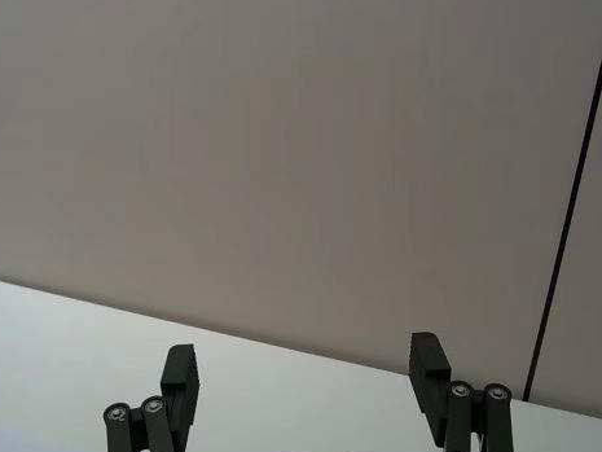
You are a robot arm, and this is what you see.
Question: If I'm looking through this camera, how far away is the spot at pixel <127, 372>? Report lengths in centimeters.
Answer: ~44.5 cm.

Question: Find the distance between the spot at pixel <389, 431> and the camera. Report lengths in centimeters.
Answer: ~38.6 cm.

Question: Distance from camera to the spot at pixel <443, 132>: does it exceed 87 cm? Return a boolean.
Answer: False

